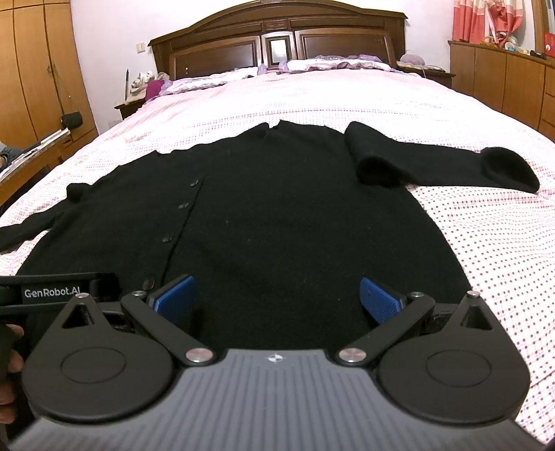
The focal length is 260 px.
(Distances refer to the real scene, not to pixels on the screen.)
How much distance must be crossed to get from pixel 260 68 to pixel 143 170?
5.065ft

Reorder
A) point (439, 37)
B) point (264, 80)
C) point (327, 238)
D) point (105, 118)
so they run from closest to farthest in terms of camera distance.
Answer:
point (327, 238) → point (264, 80) → point (439, 37) → point (105, 118)

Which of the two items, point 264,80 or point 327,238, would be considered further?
point 264,80

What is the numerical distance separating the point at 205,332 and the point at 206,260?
69 millimetres

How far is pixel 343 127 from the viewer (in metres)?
0.435

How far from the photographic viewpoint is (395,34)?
62.94 inches

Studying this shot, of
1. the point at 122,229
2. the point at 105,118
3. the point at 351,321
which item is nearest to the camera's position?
the point at 351,321

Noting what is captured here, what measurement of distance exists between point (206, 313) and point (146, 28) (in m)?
2.586

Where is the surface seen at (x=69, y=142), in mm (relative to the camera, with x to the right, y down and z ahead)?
(-961, -355, 882)

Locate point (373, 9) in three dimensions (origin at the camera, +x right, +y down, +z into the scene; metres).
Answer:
(0.782, -1.697, 1.492)

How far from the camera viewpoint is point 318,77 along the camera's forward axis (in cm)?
109.1

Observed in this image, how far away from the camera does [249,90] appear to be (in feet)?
3.274

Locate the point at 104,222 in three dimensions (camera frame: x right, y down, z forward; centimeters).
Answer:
(-21.6, 0.4, 27.7)

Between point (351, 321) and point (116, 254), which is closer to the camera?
point (351, 321)

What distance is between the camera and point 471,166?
284 mm

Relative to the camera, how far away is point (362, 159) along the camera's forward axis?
26.8 centimetres

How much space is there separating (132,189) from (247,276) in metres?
0.260

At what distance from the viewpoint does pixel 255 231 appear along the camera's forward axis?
0.231 metres

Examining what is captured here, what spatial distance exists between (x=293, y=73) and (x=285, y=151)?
124.2 cm

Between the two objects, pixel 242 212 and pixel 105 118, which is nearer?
pixel 242 212

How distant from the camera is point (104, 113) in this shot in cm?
214.1

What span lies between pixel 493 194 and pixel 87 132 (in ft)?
9.886

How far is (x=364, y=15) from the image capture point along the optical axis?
153.3 cm
